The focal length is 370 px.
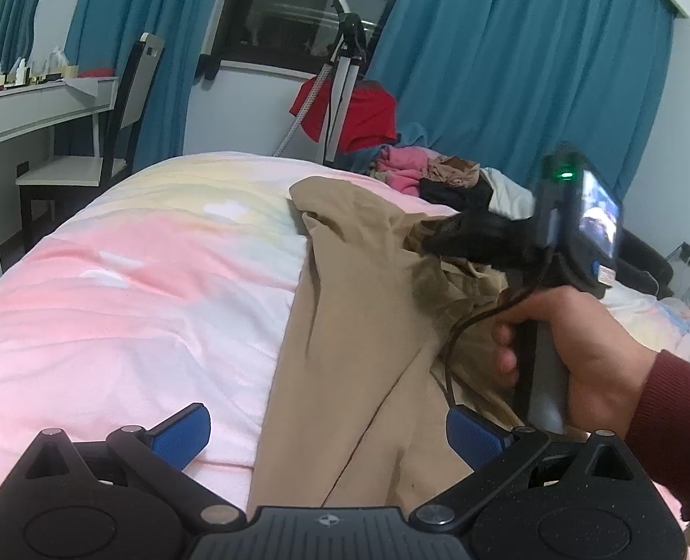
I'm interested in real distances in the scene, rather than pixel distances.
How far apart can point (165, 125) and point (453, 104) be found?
4.218 feet

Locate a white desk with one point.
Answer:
[5,119]

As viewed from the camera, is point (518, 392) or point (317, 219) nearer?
point (518, 392)

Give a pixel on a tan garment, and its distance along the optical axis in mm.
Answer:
(355,321), 288 mm

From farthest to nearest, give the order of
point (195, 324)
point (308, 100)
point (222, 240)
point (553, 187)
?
point (308, 100)
point (222, 240)
point (195, 324)
point (553, 187)

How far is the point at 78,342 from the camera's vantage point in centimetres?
19.0

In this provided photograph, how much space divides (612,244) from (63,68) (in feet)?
5.720

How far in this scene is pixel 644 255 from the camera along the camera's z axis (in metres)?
1.416

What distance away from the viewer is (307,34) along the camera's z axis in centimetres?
150.9

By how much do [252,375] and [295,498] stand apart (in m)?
0.091

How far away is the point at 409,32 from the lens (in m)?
1.335

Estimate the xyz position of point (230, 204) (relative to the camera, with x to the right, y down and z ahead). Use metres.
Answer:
(-0.137, -0.093, 0.428)

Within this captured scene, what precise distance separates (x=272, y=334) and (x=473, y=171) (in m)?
1.246

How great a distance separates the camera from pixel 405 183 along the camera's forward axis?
1.369 meters

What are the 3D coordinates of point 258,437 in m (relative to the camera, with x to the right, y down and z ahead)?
(-0.047, 0.086, 0.186)

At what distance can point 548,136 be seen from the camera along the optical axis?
158.6 centimetres

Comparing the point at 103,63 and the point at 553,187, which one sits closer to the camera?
the point at 553,187

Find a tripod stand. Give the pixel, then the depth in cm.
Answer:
[341, 75], 101.2 cm

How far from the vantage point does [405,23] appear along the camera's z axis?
1312 mm

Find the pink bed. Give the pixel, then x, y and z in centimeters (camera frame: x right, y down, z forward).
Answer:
[128,292], at (-17.0, 0.6, 25.8)

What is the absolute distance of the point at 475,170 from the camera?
129.5 centimetres
